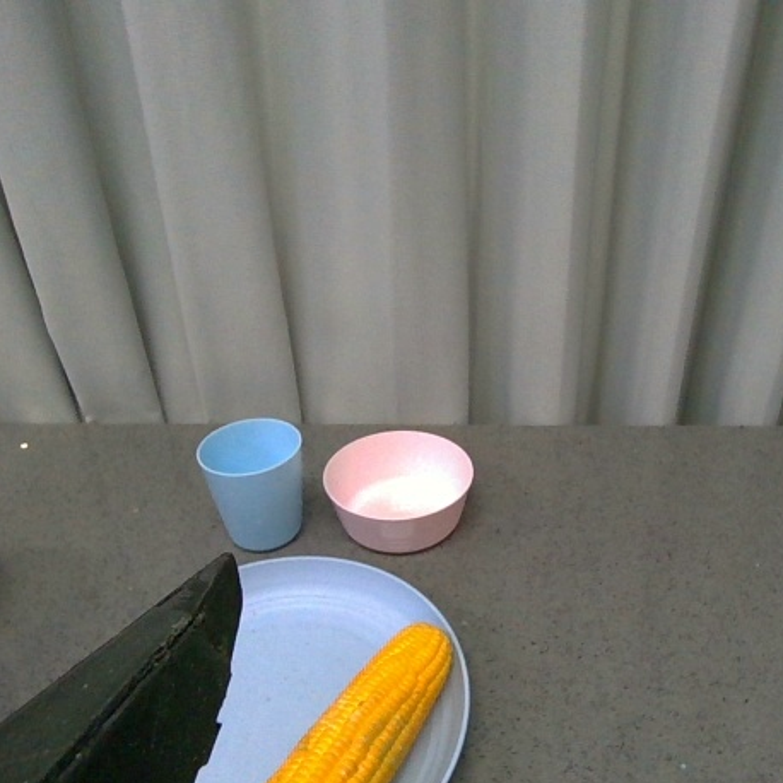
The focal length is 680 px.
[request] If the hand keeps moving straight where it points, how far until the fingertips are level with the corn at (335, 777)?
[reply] 11.8 centimetres
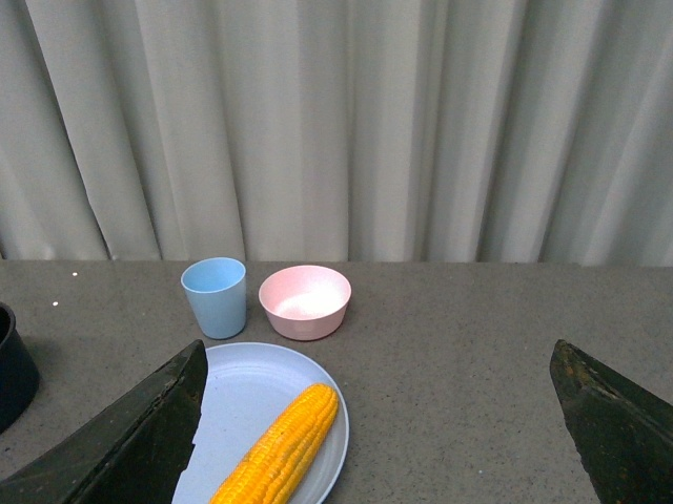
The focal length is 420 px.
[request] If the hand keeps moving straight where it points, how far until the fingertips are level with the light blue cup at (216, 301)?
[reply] 33.1 centimetres
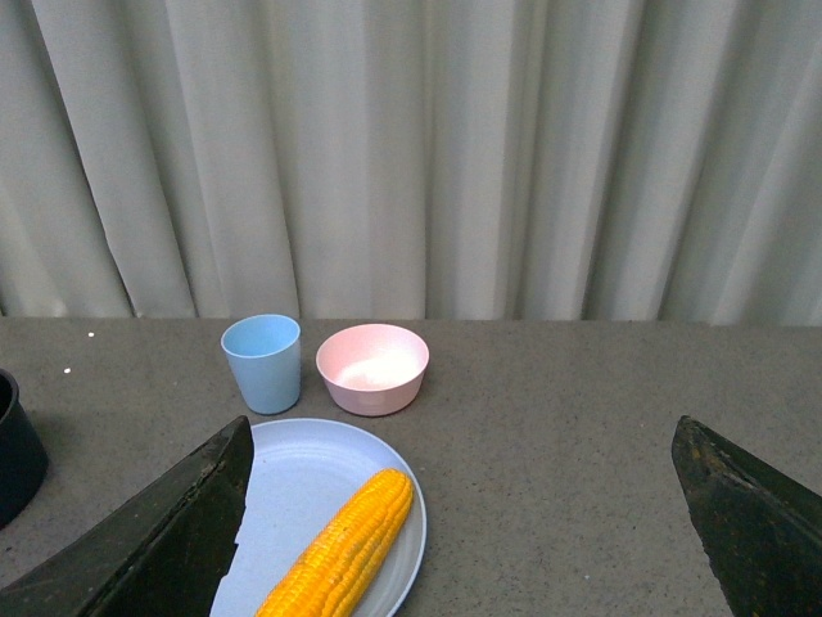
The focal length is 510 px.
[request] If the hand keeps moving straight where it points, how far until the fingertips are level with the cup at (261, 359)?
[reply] 32.9 centimetres
